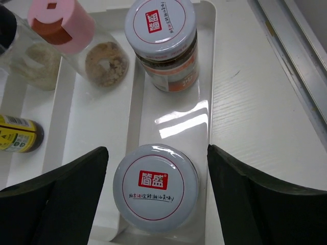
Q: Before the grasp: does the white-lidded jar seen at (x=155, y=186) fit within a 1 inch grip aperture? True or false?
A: false
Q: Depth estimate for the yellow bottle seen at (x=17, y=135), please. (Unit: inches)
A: Somewhere near 9.1 inches.
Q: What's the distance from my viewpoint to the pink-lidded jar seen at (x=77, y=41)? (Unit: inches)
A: 7.1 inches or so.
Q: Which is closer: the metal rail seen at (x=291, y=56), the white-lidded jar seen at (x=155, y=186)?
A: It's the white-lidded jar.
